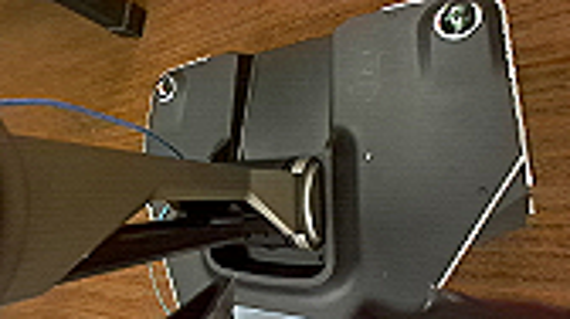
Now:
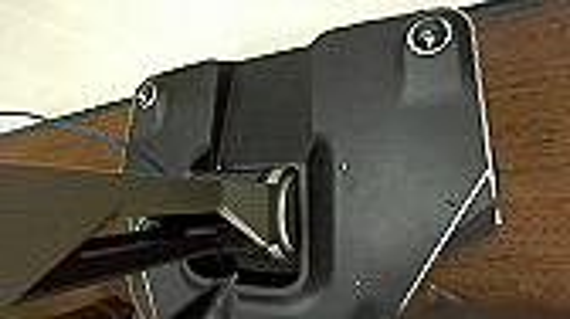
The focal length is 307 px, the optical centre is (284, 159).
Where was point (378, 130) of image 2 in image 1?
[404, 118]
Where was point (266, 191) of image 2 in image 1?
[291, 180]
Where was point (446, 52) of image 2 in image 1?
[476, 35]
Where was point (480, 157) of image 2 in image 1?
[514, 144]
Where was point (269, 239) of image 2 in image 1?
[296, 228]
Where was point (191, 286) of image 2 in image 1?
[211, 275]
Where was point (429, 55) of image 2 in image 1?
[458, 40]
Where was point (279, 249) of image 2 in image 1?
[306, 239]
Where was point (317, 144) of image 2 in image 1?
[340, 134]
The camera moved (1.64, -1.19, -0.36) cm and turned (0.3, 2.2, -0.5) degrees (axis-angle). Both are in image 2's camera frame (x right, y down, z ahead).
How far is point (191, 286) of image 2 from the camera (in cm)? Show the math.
In image 1: (211, 275)
Lens distortion: small
Corrected for the turn = (211, 275) rotated by (-0.3, -2.2, 0.5) degrees = (197, 277)
Parallax in y = 277 - 286 = -9 px, too small to triangulate
Estimated depth ≈ 50.7 cm
